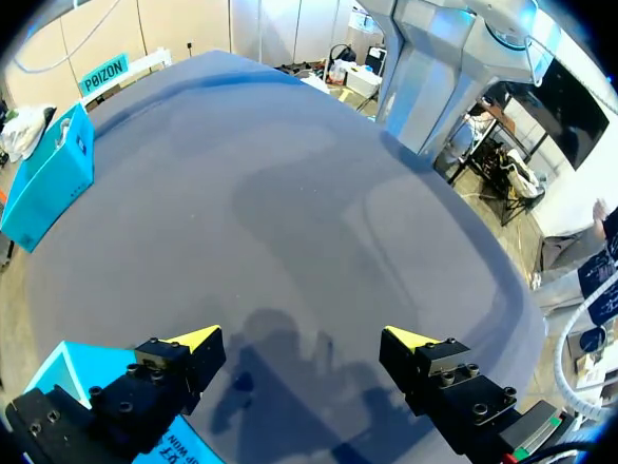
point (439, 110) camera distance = 59.7 cm.
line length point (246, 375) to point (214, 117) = 52.0 cm.
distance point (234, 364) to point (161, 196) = 29.7 cm.
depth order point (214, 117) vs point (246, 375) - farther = Point (214, 117).
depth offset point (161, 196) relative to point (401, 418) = 12.2 cm.
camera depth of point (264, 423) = 19.1 cm.
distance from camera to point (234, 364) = 22.5 cm.
